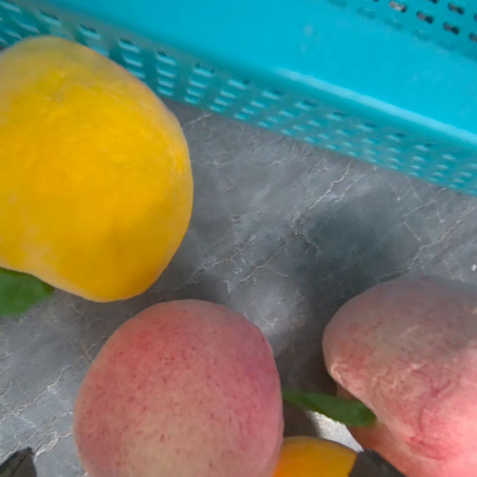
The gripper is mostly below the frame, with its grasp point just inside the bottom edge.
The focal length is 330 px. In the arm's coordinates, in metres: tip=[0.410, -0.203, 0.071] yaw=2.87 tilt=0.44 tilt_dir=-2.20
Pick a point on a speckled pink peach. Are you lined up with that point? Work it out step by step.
Speckled pink peach: pixel (178, 419)
Going straight down, the gripper lands at: (191, 465)
Error right in the image ≈ -0.004 m
Error up in the image ≈ 0.015 m
Image right, in the arm's axes = (cos(yaw), sin(yaw)) = (cos(2.87), sin(2.87)) = (-0.963, 0.268)
Image up, in the arm's axes = (-sin(yaw), cos(yaw)) = (-0.268, -0.963)
Move = error right × image right + error up × image up = -0.004 × (-0.963, 0.268) + 0.015 × (-0.268, -0.963) = (0.000, -0.016) m
New position = tip + move = (0.410, -0.203) + (0.000, -0.016) = (0.410, -0.219) m
Length of the move = √(0.000² + (-0.016)²) = 0.016 m
Lined up (within 0.02 m)? 0.016 < 0.02, so yes
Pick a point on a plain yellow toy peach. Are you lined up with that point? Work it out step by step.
Plain yellow toy peach: pixel (61, 165)
Going straight down, the gripper lands at: (191, 465)
Error right in the image ≈ -0.033 m
Error up in the image ≈ 0.077 m
Image right, in the arm's axes = (cos(yaw), sin(yaw)) = (cos(2.87), sin(2.87)) = (-0.963, 0.268)
Image up, in the arm's axes = (-sin(yaw), cos(yaw)) = (-0.268, -0.963)
Move = error right × image right + error up × image up = -0.033 × (-0.963, 0.268) + 0.077 × (-0.268, -0.963) = (0.011, -0.083) m
New position = tip + move = (0.410, -0.203) + (0.011, -0.083) = (0.421, -0.286) m
Length of the move = √(0.011² + (-0.083)²) = 0.084 m
Lined up (within 0.02 m)? 0.084 ≥ 0.02, so no
